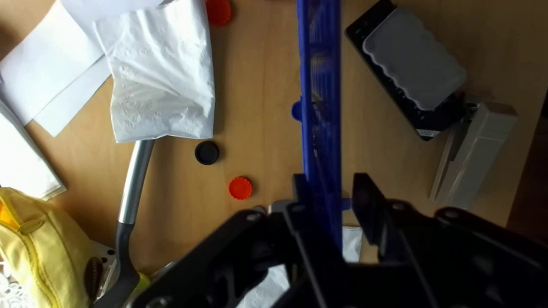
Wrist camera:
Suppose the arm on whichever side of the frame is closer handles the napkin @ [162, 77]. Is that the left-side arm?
yes
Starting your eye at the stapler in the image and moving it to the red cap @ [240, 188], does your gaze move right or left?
left
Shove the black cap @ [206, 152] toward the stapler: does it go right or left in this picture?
right
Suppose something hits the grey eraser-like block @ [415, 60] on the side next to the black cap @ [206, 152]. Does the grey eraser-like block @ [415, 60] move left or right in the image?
right
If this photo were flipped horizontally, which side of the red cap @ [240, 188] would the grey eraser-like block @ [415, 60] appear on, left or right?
left
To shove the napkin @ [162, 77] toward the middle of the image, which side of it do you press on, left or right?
left
